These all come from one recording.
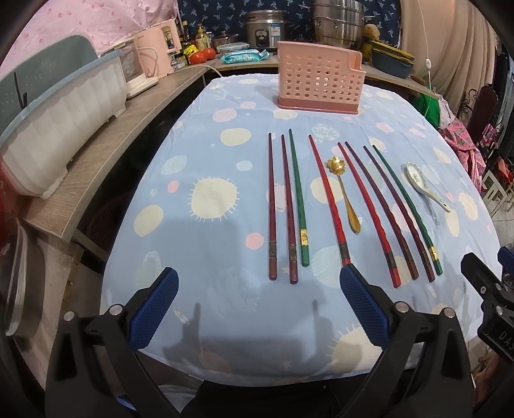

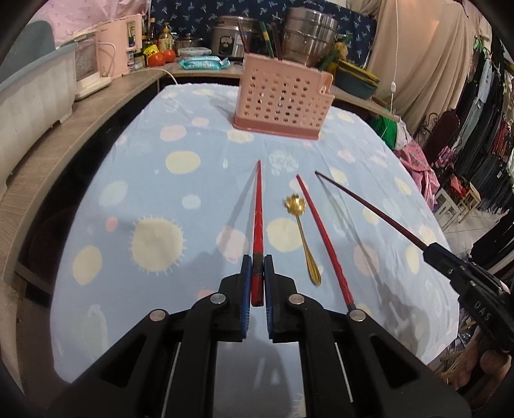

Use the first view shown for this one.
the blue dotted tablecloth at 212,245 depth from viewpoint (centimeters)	21
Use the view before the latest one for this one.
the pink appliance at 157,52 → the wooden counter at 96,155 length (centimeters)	55
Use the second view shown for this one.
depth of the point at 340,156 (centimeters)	37
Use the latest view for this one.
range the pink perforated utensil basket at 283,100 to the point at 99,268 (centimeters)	38
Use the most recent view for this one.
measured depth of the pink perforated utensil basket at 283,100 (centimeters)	32
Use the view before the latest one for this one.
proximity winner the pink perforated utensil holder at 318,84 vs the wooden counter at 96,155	wooden counter
